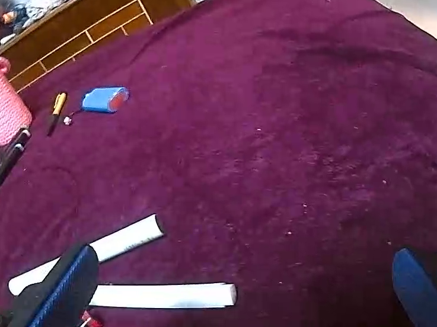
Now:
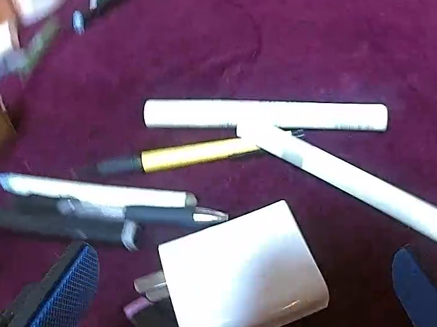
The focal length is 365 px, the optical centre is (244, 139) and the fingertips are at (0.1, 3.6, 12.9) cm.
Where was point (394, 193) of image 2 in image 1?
[164, 290]
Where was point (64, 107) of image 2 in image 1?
out of view
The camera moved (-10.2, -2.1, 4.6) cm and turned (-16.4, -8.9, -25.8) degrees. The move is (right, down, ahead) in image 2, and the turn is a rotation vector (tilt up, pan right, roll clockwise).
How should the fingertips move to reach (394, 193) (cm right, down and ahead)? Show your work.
In image 1: (164, 290)
Lens distortion: too large to triangulate
Depth ≈ 15.9 cm
Right of the camera ≈ 7.0 cm
Down from the camera ≈ 2.5 cm
Offset = (right, down, depth) − fingertips = (7.0, 2.5, 15.9) − (0.1, 3.6, 12.9) = (6.9, -1.1, 3.0) cm
If I closed now, would that point be between the fingertips? no
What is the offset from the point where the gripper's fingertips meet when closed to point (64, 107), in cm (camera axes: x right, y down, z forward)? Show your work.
In image 1: out of view, so can't triangulate
Depth ≈ 25.8 cm
Right of the camera ≈ -13.9 cm
Down from the camera ≈ -2.5 cm
Offset = (right, down, depth) − fingertips = (-13.9, -2.5, 25.8) − (0.1, 3.6, 12.9) = (-14.0, -6.1, 12.9) cm
If I closed now, would that point be between the fingertips? no
